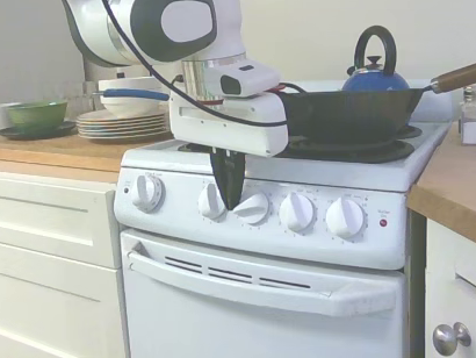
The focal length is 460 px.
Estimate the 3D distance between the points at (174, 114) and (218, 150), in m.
0.091
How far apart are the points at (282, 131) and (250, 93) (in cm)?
6.8
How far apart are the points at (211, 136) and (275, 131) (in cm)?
10.7
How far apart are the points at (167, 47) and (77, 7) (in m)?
0.141
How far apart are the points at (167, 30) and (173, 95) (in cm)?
18.4
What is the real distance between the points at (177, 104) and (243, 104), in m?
0.143
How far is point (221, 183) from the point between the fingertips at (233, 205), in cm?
3.9
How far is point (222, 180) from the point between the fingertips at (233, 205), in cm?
4.3
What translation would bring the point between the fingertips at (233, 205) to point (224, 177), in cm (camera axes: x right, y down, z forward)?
-1.2, -4.2, -1.7
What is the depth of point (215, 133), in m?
0.622
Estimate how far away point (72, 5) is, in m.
0.549
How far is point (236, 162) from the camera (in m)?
0.629
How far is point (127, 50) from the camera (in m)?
0.512
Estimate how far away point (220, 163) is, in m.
0.643
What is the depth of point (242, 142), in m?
0.591
